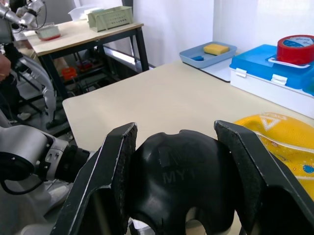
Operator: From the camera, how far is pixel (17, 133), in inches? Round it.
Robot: The depth is 12 in.
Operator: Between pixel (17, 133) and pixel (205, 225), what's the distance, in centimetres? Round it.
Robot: About 33 cm.
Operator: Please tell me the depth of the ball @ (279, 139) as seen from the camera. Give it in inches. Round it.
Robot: 11 in, roughly.
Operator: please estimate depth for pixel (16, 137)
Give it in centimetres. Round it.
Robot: Close to 29 cm.
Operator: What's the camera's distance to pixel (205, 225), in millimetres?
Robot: It's about 62 mm away.
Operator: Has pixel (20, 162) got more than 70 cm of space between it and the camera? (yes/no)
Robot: No
